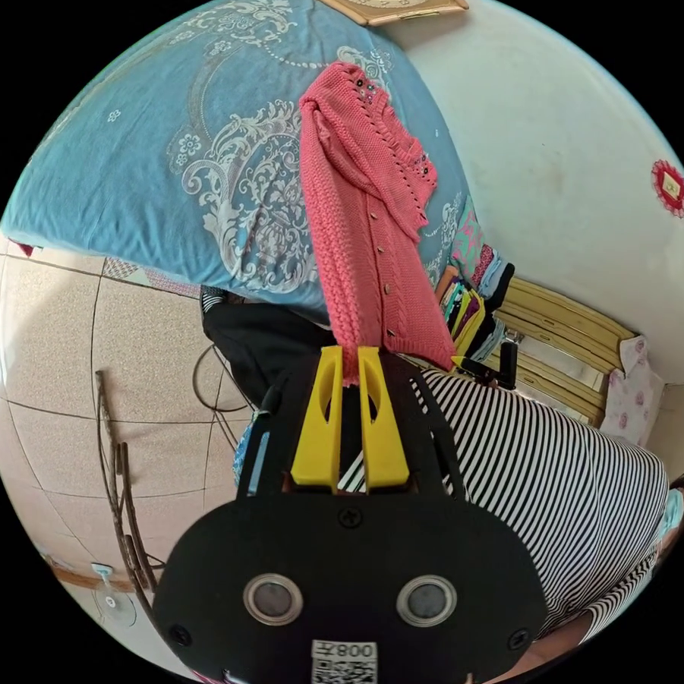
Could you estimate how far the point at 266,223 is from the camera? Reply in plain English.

34 cm or so.

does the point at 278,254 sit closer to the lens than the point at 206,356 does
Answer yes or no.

Yes

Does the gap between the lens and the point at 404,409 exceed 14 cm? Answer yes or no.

No

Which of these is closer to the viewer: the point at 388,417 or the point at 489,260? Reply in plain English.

It looks like the point at 388,417 is nearer.

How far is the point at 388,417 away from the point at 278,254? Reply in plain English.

Around 39 cm.

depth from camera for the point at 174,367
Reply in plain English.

It's 72 cm away.

